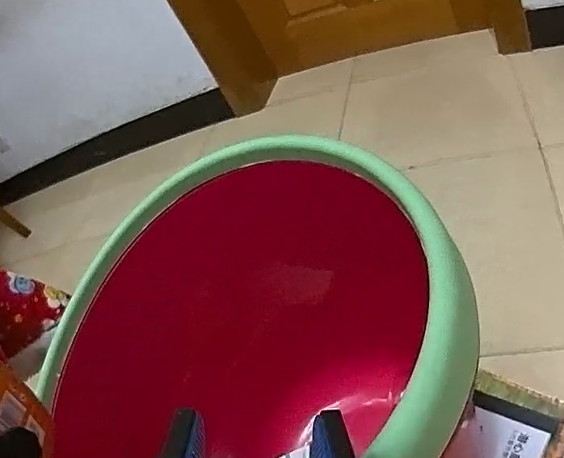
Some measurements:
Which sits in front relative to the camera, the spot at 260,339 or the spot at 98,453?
the spot at 98,453
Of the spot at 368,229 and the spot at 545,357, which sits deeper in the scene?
the spot at 545,357
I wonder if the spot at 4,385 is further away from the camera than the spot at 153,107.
no
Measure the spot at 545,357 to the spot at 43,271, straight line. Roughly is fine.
1506 mm
